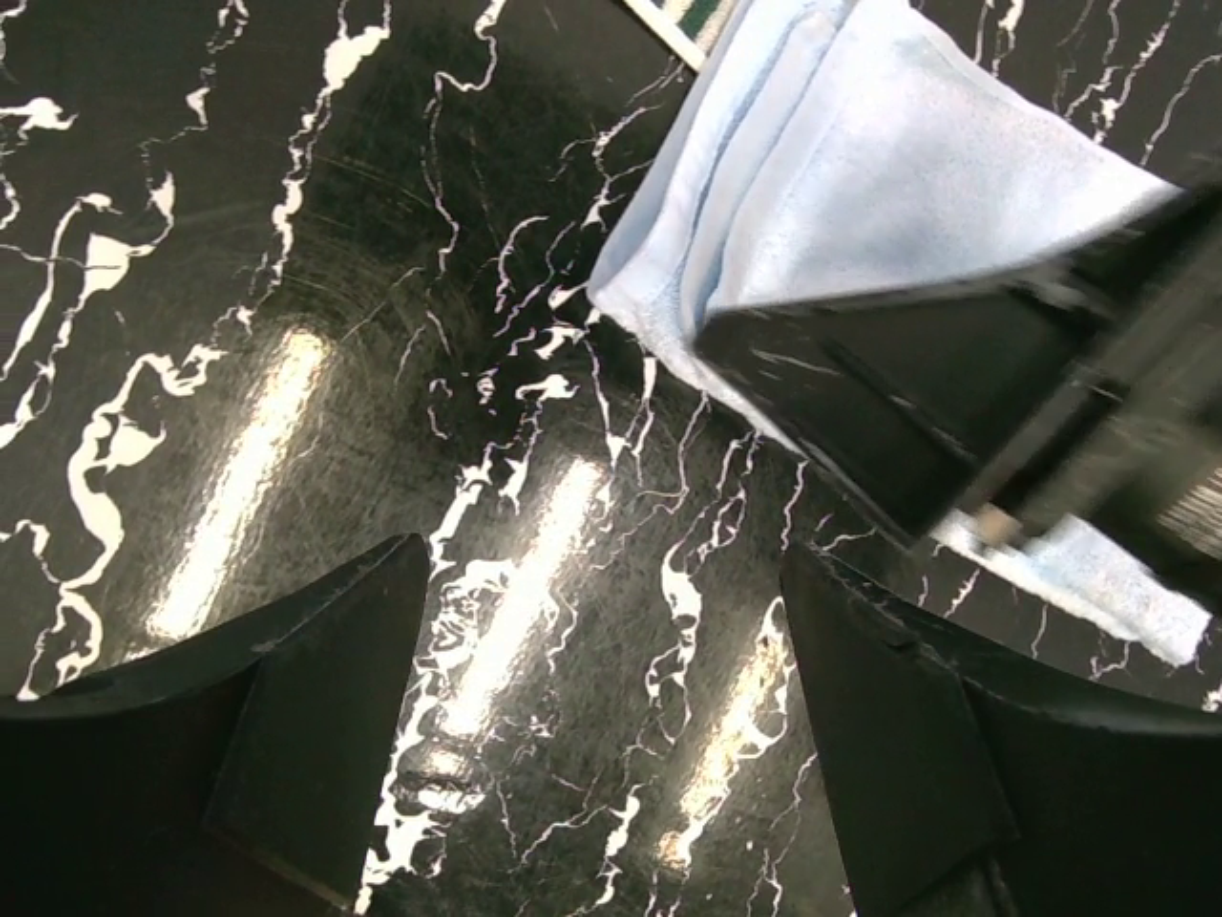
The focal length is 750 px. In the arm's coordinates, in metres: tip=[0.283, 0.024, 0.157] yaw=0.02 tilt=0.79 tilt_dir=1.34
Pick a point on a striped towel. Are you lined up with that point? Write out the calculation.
Striped towel: at (690, 29)
Spot straight below the gripper: (514, 472)
Gap right in the picture: about 0.065 m
Gap up in the picture: about 0.170 m
Picture right, in the arm's axes = (cos(yaw), sin(yaw)) = (cos(0.02), sin(0.02)) = (1.000, 0.020)
Picture up, in the arm's axes = (-sin(yaw), cos(yaw)) = (-0.020, 1.000)
Move = gap right * picture right + gap up * picture up = 0.065 * (1.000, 0.020) + 0.170 * (-0.020, 1.000) = (0.062, 0.171) m
New position = tip + move = (0.283, 0.024) + (0.062, 0.171) = (0.345, 0.195) m
Distance to move = sqrt(0.062^2 + 0.171^2) = 0.182 m
Lined up (within 0.02 m)? 0.182 >= 0.02, so no
